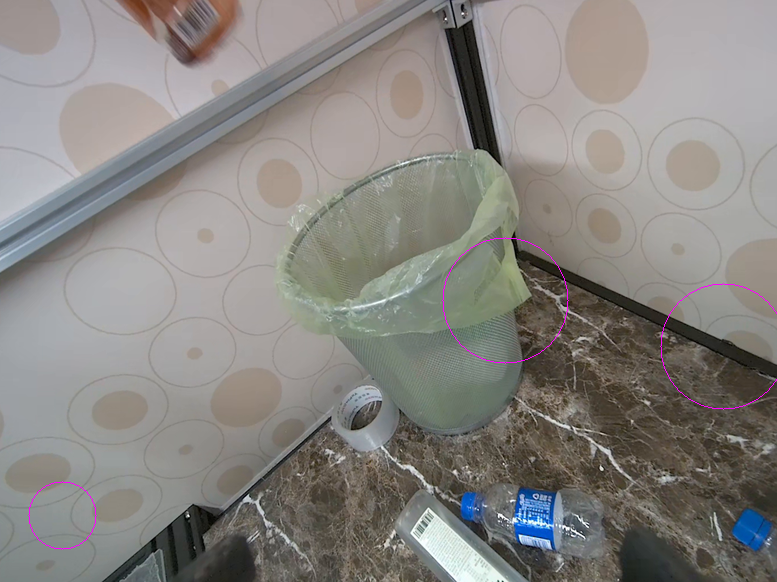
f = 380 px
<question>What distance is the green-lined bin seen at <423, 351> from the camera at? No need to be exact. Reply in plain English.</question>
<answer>Looks like 16 inches.</answer>
